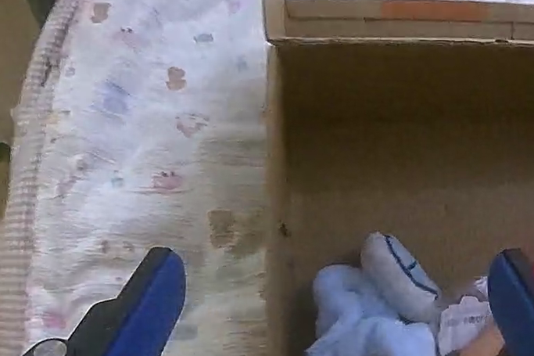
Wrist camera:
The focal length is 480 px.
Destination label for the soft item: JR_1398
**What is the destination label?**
JR_1398

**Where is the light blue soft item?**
It is inside the open box, next to a white item with a dark line on it.

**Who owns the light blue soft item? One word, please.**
Unknown

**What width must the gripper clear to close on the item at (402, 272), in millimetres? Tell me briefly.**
29 millimetres

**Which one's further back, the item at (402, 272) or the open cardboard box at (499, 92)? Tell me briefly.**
The open cardboard box lies farther out.

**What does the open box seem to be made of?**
Brown cardboard

